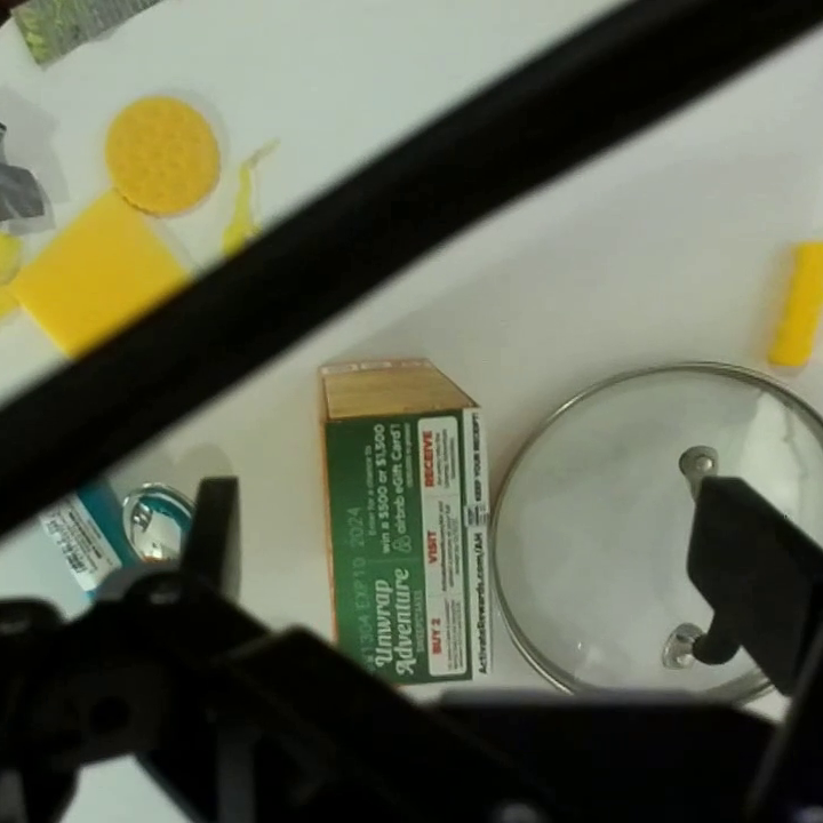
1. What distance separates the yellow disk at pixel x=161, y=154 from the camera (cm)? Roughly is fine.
35
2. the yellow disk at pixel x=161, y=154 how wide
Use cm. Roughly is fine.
5
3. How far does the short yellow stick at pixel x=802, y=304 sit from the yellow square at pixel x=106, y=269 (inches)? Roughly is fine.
12
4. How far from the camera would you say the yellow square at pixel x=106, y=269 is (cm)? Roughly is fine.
36
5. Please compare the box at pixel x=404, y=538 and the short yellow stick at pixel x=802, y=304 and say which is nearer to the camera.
box
